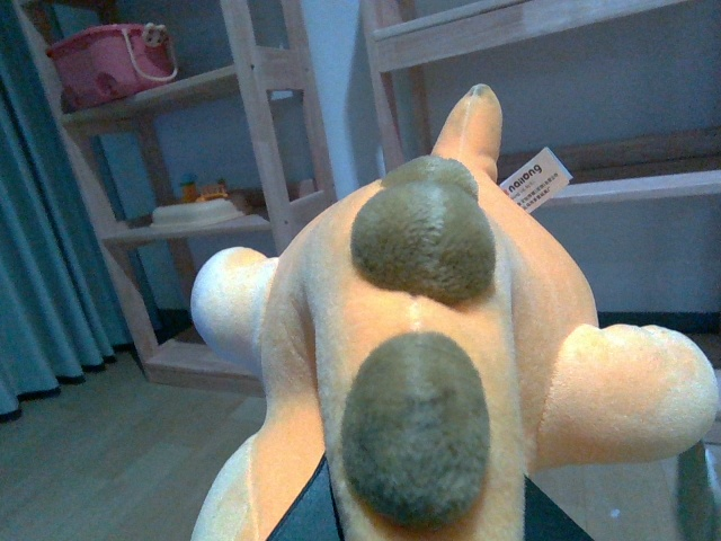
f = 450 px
(1) Where along the depth axis is the orange plush animal @ (451,338), counting from the camera, in mm? No need to be exact. Answer in JSON.
Solution: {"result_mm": 70}
(2) How far does pixel (590,508) lie from the point of view of this shot, in mm? No need to be exact. Answer in JSON.
Solution: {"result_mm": 762}
(3) Give me the direct distance from pixel (397,304) to pixel (43,204). (in mm) No need to be exact. Answer in JSON.
Solution: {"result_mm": 1710}
(4) Distance from camera: which is greater, pixel (76,141) or the teal curtain @ (45,225)? Answer in JSON.
Solution: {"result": "teal curtain @ (45,225)"}
